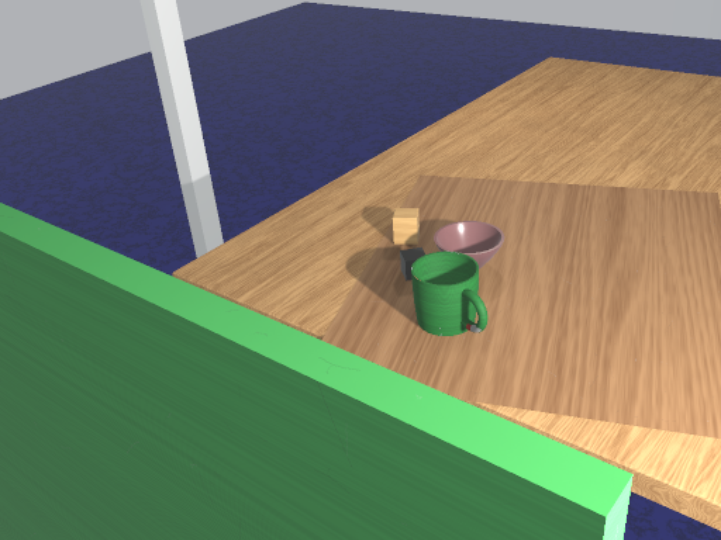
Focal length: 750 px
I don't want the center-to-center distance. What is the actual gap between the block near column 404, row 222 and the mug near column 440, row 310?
13.9 centimetres
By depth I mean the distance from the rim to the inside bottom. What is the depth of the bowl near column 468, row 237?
3.5 centimetres
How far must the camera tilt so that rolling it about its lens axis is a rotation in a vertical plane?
31 degrees
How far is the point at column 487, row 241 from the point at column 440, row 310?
18.1 centimetres
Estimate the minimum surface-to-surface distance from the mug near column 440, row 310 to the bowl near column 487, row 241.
4.4 centimetres
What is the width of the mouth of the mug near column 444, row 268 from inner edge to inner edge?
6.7 centimetres
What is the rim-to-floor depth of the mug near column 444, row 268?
6.2 centimetres
